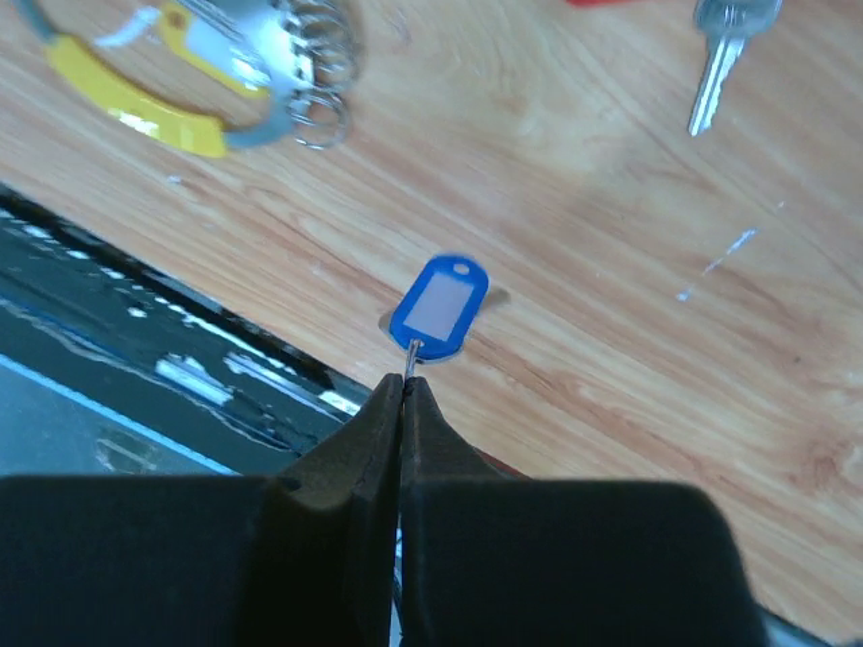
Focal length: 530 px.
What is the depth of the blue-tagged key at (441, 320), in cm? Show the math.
Physical span ~ 2.2 cm
Edges: (406, 296), (465, 336)
Span in the image = sqrt((465 - 406)**2 + (336 - 296)**2) = 71 px
Distance from the camera = focal length * physical span / span in the image = 530 * 2.2 / 71 = 16.4 cm
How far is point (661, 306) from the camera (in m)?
0.238
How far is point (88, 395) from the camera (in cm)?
35.1
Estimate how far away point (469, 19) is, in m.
0.185
